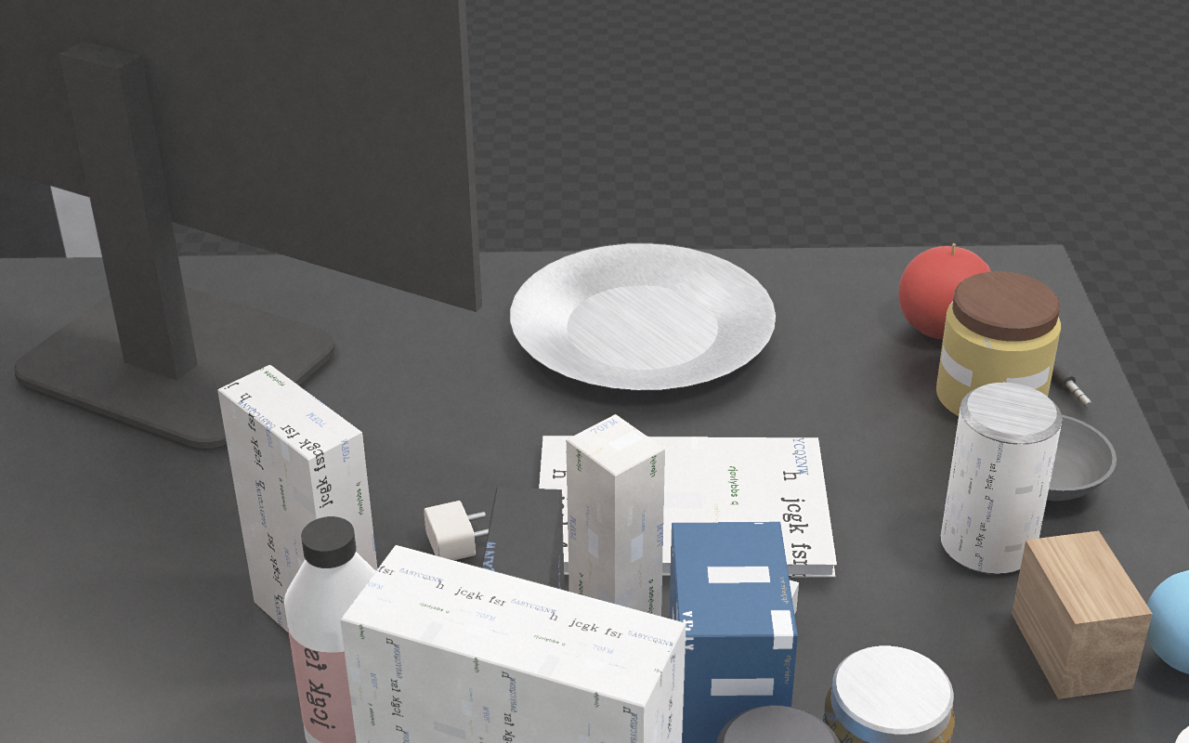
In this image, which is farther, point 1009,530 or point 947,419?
point 947,419

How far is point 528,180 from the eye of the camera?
11.423ft

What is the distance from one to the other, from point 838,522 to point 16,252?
179.3cm

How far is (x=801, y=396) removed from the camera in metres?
1.304

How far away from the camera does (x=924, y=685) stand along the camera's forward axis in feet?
2.965

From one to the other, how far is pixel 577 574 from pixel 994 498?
28.9 cm

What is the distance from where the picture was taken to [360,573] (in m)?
0.942

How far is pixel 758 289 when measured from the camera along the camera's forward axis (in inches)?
55.11

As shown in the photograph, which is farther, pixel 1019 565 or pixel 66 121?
pixel 66 121

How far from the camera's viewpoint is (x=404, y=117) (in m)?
1.085

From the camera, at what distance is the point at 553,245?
3.264m

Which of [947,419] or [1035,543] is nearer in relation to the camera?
[1035,543]

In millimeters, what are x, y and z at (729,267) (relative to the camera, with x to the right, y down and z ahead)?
(118, -91, 1430)

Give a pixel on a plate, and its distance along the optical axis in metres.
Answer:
(643, 317), 1.391 metres

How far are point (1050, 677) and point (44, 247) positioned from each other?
6.401ft

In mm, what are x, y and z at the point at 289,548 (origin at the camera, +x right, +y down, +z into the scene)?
(-191, 111, 1029)

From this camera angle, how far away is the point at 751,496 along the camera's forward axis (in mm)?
1185

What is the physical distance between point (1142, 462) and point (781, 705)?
0.469 m

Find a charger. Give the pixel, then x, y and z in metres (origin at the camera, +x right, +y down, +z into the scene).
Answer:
(451,530), at (-0.099, 0.110, 1.137)
